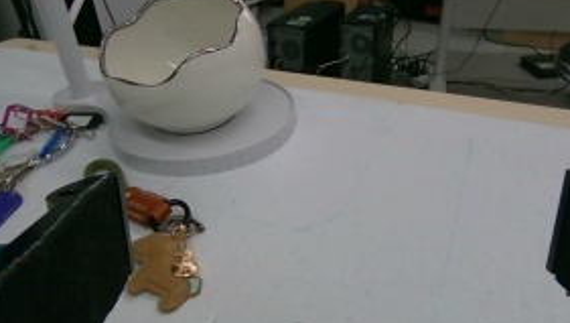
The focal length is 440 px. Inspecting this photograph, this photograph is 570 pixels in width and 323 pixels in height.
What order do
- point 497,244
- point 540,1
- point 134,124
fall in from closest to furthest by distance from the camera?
1. point 497,244
2. point 134,124
3. point 540,1

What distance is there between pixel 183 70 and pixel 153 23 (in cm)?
11.2

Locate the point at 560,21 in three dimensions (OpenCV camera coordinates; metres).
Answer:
(1.046, -0.530, 1.653)

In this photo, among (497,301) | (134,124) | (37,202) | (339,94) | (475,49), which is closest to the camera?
(497,301)

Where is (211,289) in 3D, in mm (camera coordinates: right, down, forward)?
(-41, 72, 248)

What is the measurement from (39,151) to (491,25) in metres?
1.786

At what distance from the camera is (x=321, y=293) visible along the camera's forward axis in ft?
0.791

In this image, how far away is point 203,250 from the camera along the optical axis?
274mm

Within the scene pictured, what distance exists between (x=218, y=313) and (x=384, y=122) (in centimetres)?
23.4

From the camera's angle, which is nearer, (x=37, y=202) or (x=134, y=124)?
(x=37, y=202)

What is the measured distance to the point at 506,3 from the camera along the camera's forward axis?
1.677 metres

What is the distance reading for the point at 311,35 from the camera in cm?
167.4

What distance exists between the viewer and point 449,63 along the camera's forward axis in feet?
6.760

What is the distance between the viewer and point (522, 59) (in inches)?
81.33

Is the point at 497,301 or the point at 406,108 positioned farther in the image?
the point at 406,108

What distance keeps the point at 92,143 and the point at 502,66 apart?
2.120m

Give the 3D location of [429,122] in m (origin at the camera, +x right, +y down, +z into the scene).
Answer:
(0.128, -0.034, 0.389)

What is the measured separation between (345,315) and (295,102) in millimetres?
253

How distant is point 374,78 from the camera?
1802 millimetres

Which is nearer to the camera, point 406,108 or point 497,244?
point 497,244

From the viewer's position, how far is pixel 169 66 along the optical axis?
0.410 meters

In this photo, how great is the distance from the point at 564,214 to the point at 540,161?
0.916 feet

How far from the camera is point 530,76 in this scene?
196.5cm
